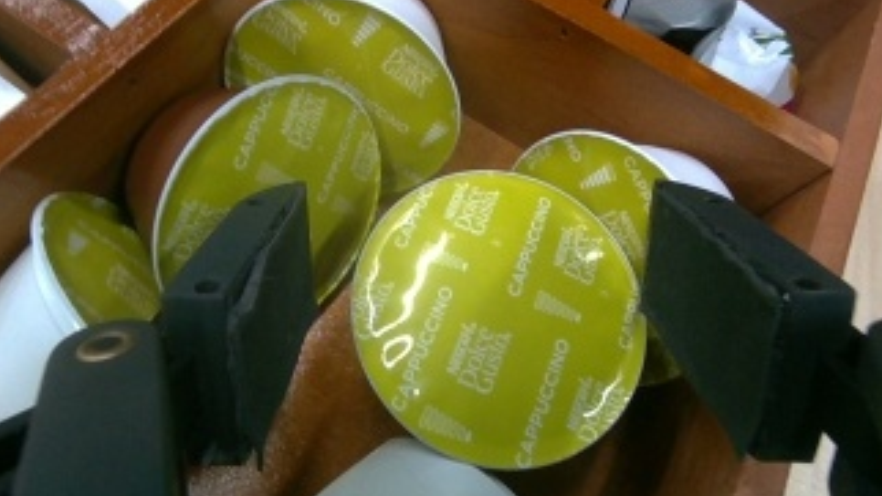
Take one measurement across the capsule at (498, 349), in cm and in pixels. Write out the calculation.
Physical size ~ 4.9 cm
Edge pixels: (498, 171), (498, 469)
Apparent size = 469 - 171 = 298 px
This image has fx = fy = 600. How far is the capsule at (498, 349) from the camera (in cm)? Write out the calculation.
Distance from the camera = focal length * physical size / apparent size = 600 * 4.9 / 298 = 9.9 cm
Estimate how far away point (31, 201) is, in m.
0.100
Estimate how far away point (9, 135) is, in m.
0.094
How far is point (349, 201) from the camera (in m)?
0.128
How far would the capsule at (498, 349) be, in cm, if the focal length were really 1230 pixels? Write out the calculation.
Distance from the camera = focal length * physical size / apparent size = 1230 * 4.9 / 298 = 20.2 cm
